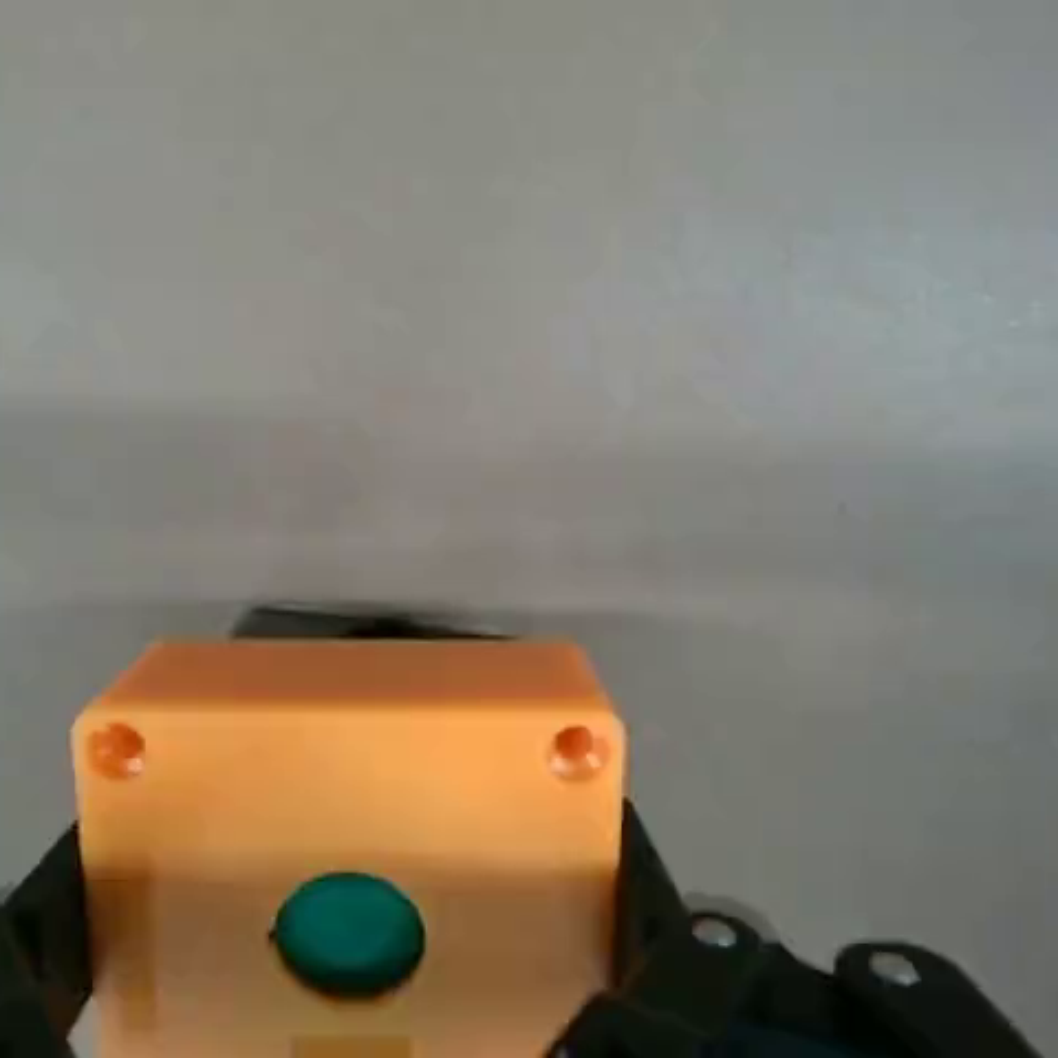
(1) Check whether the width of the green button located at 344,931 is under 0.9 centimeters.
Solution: nope
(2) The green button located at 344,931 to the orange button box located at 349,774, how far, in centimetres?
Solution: ~2.4 centimeters
